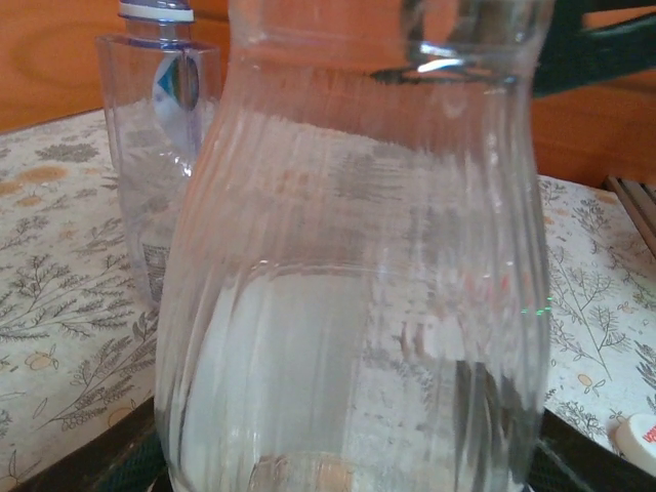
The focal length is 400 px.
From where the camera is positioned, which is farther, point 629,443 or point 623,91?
point 623,91

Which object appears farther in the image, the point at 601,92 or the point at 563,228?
the point at 601,92

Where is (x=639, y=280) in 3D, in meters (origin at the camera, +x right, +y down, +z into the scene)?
(0.277, 0.031, 0.353)

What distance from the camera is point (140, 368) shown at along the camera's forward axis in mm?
216

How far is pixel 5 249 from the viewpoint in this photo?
28.6 centimetres

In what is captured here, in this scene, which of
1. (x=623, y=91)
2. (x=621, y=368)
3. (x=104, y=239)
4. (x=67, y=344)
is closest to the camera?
(x=67, y=344)

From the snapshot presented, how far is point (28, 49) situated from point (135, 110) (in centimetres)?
47.7

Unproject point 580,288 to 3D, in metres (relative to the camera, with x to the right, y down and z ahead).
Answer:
(0.210, 0.036, 0.331)

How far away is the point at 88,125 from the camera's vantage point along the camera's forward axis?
1.689 ft

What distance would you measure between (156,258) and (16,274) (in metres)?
0.123

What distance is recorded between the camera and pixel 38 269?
27.3cm

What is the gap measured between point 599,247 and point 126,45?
43.2 centimetres

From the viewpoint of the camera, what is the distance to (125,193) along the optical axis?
209 millimetres

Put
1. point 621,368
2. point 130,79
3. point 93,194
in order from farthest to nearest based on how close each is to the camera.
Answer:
point 93,194, point 621,368, point 130,79

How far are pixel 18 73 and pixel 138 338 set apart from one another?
479mm

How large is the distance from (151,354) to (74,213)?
0.185m

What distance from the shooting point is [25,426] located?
0.182m

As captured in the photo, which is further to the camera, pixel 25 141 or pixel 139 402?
pixel 25 141

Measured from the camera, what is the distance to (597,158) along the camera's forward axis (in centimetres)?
56.9

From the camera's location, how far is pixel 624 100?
0.527 meters

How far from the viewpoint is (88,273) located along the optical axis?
276mm

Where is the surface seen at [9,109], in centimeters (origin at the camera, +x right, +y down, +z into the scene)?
(-40.8, -17.4, 50.6)

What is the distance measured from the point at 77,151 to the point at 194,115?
0.336 meters
